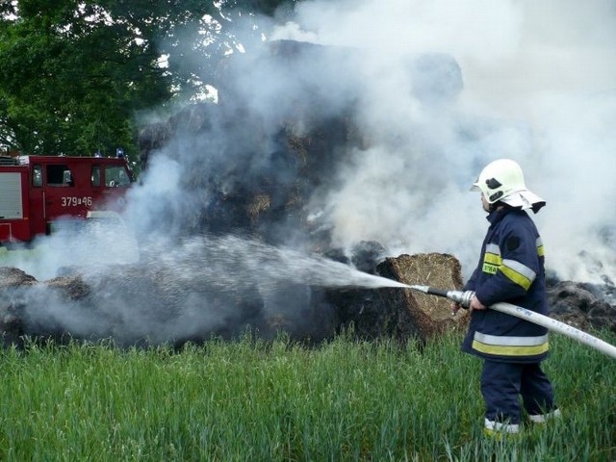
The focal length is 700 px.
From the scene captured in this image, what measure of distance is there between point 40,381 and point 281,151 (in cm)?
396

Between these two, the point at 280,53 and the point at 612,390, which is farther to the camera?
the point at 280,53

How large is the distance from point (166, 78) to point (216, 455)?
46.0 ft

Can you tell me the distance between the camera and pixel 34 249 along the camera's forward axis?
14609 mm

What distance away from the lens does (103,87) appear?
57.6 ft

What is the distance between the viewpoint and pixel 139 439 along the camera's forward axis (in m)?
3.29

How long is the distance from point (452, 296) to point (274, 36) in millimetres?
8054

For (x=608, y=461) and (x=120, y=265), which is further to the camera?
(x=120, y=265)

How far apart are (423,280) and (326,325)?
4.06 feet

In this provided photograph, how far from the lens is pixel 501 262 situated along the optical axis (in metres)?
3.69

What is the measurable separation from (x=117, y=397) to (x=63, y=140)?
23941mm

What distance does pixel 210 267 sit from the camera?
732 centimetres

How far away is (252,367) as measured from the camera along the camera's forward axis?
4984 millimetres

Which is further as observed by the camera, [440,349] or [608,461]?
[440,349]

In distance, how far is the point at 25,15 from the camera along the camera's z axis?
17.7 m

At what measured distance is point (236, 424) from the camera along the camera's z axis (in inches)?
133

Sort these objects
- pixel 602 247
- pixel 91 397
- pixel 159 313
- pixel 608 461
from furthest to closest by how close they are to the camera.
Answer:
pixel 602 247, pixel 159 313, pixel 91 397, pixel 608 461

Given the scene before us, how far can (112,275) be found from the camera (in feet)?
22.3

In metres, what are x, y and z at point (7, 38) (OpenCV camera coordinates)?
(-8.18, -5.22, 19.08)

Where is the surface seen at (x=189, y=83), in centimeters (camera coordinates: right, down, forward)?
(-267, -332, 1574)

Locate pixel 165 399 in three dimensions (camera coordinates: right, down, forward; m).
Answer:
(-0.81, 0.95, 3.95)

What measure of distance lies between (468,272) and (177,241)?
3361 millimetres

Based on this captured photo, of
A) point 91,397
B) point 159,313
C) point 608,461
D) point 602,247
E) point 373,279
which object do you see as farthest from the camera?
point 602,247
